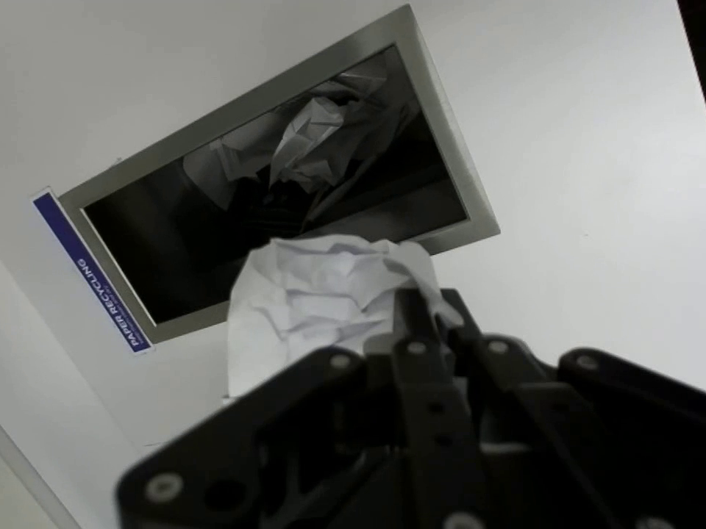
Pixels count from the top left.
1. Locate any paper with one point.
[323, 293]
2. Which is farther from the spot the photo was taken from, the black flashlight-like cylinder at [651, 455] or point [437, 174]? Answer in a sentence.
I can't spot any black flashlight-like cylinder.
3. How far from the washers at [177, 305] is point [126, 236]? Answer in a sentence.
I can't see the washers here.
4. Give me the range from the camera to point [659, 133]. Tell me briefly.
333 mm, roughly.
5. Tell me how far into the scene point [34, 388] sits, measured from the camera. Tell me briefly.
Around 552 mm.
